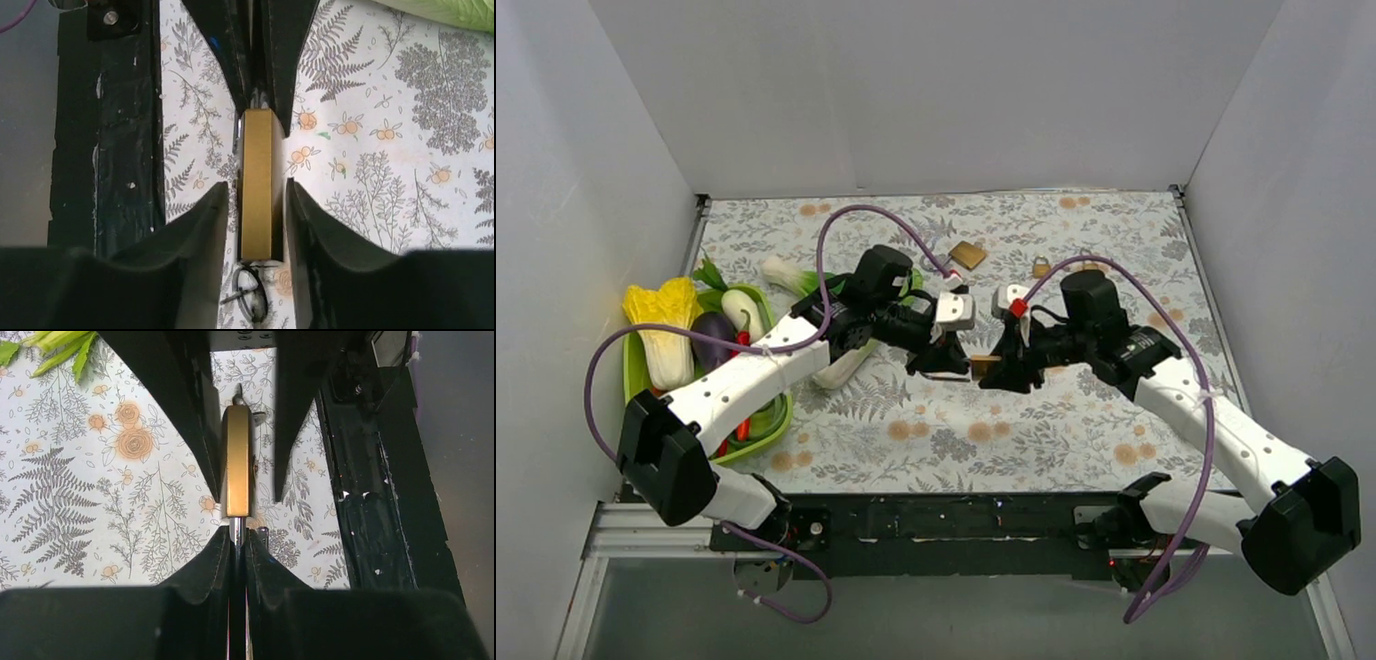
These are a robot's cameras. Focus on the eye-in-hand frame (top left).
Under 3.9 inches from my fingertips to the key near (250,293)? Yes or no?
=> No.
